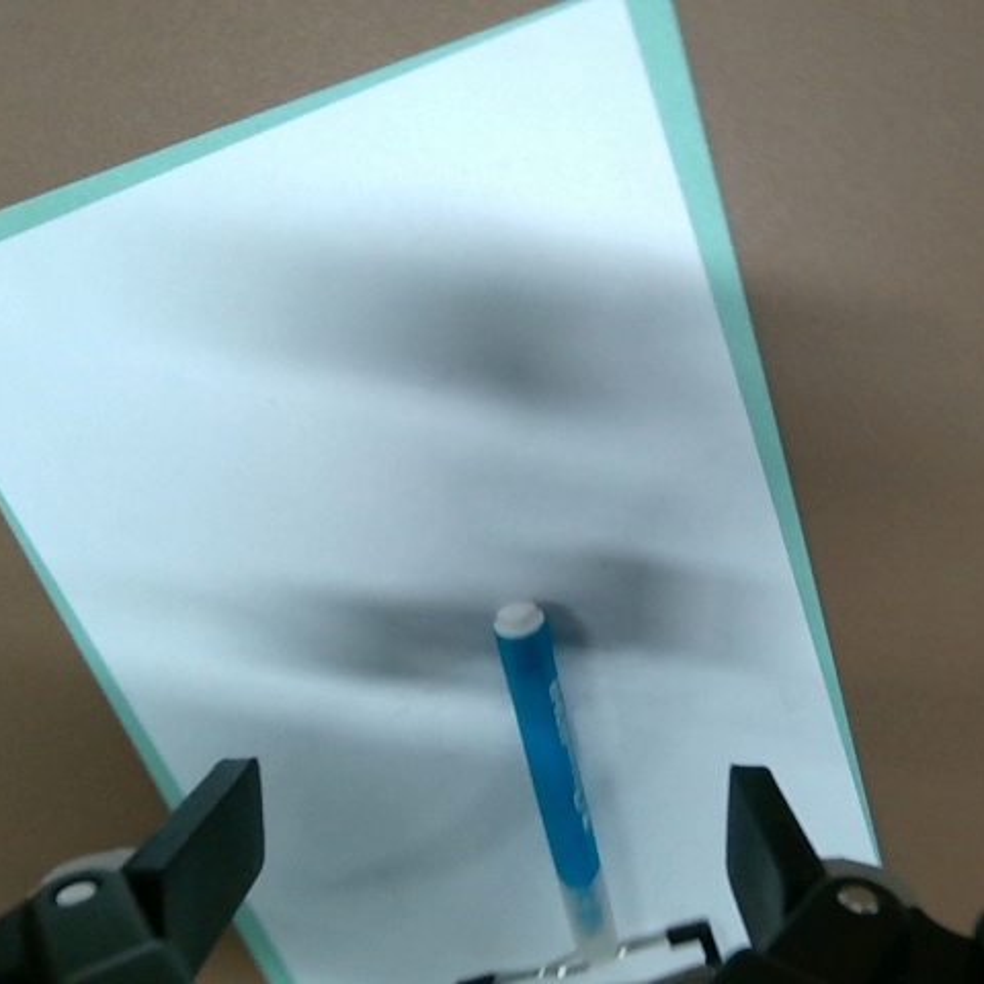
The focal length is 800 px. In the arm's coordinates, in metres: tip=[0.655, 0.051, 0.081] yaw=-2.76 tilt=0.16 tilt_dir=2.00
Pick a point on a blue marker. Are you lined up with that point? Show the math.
Blue marker: at (523, 640)
Going straight down, the gripper lands at: (513, 632)
Gap right in the picture ≈ 0.002 m
Gap up in the picture ≈ -0.002 m
Picture right, in the arm's axes = (cos(yaw), sin(yaw)) = (cos(-2.76), sin(-2.76)) = (-0.928, -0.372)
Picture up, in the arm's axes = (-sin(yaw), cos(yaw)) = (0.372, -0.928)
Move = gap right × picture right + gap up × picture up = 0.002 × (-0.928, -0.372) + (-0.002) × (0.372, -0.928) = (-0.003, 0.001) m
Goal = tip + move = (0.655, 0.051) + (-0.003, 0.001) = (0.652, 0.052) m
Distance to move = √((-0.003)² + 0.001²) = 0.003 m
Lined up (within 0.02 m)? 0.003 < 0.02, so yes
